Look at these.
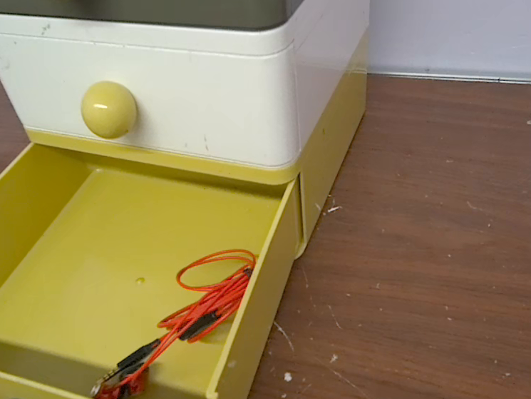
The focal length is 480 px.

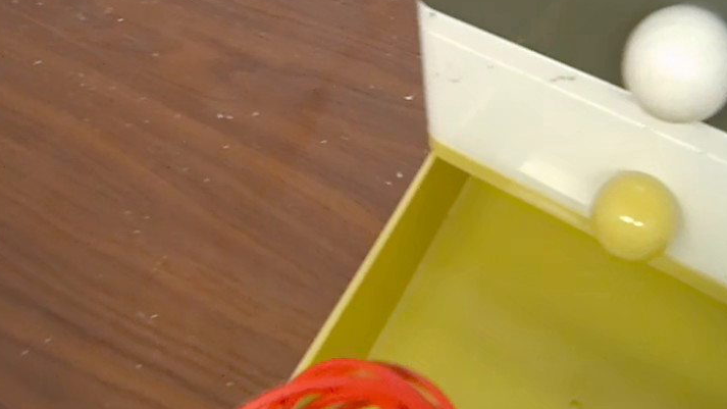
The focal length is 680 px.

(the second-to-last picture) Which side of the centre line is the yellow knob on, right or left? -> left
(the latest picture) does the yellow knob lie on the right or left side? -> right
